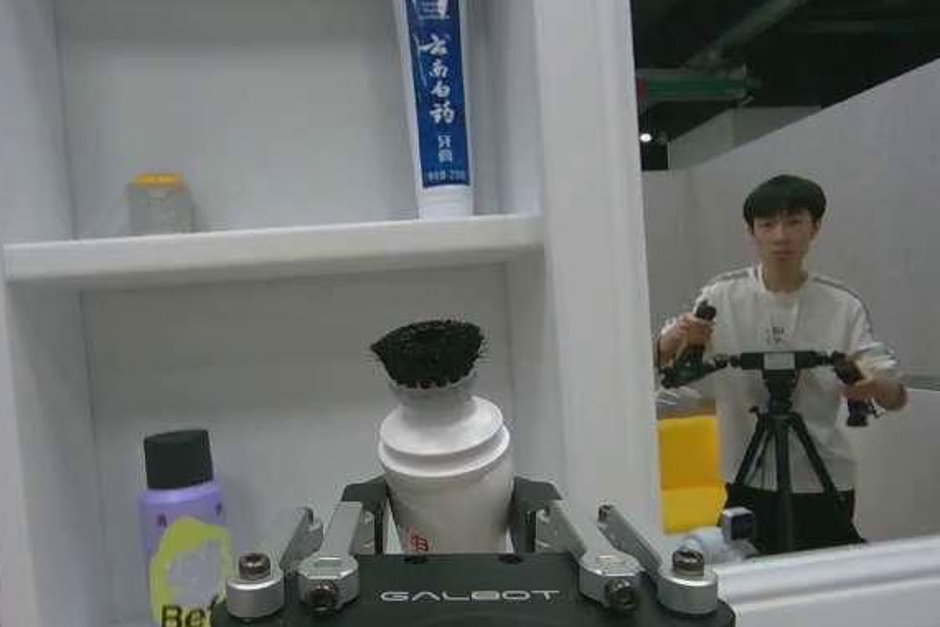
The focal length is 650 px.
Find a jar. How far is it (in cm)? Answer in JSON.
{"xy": [160, 203], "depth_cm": 38.3}
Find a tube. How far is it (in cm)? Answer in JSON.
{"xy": [436, 78], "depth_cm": 36.7}
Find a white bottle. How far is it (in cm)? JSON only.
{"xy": [442, 462], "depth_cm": 18.9}
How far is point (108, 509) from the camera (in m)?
0.396
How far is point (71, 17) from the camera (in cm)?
38.5
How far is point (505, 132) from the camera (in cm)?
35.7
